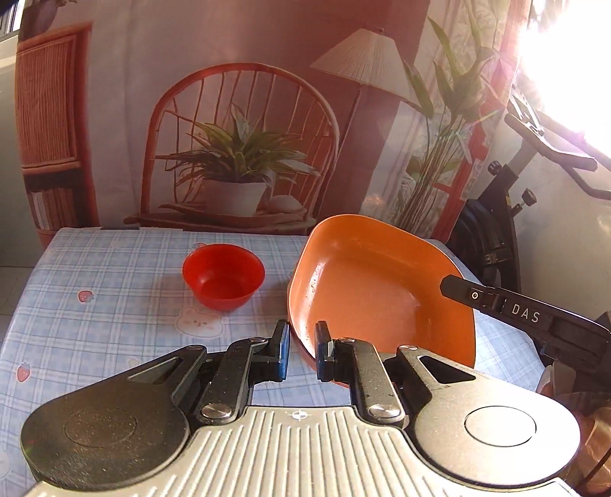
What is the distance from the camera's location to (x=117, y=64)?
1.114 feet

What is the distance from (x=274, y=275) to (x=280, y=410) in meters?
0.415

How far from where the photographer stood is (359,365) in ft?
0.276

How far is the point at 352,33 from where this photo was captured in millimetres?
416

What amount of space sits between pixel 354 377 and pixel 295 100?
0.535m

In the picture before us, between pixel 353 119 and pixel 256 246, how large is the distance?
0.335 m

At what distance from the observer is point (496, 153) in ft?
2.470

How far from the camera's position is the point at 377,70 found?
480 millimetres

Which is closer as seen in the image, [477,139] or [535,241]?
[477,139]

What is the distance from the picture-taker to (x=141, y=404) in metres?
0.056

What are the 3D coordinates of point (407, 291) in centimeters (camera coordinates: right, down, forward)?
(8.3, 2.6, 20.9)

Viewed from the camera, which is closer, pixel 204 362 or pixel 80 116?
pixel 204 362

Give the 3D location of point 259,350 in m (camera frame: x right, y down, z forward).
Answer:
(-0.016, 0.035, 0.106)

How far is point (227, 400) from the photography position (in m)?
0.063

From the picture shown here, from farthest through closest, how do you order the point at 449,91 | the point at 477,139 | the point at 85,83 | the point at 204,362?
the point at 477,139
the point at 449,91
the point at 85,83
the point at 204,362

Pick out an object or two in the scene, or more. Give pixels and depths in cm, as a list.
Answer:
- orange plate (382, 290): 20.1 cm
- checked tablecloth (95, 275): 37.2 cm

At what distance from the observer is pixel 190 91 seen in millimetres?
425

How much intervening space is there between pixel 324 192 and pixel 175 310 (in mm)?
442
